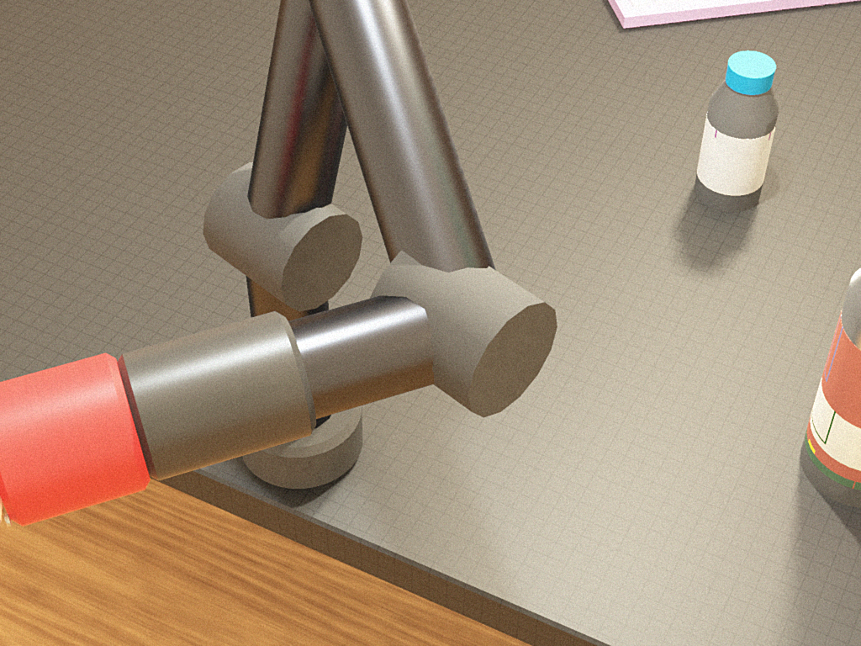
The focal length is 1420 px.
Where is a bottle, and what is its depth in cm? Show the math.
Position in the image: (738, 135)
Edges: (722, 210), (755, 51)
Size in the image = sqrt((755 - 722)^2 + (210 - 51)^2) = 162 px
True size: about 11.1 cm
Depth = focal length * true size / size in the image = 1420 * 11.1 / 162 = 97.3 cm
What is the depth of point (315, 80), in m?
0.641
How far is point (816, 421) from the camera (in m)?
0.780
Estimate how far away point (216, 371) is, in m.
0.543
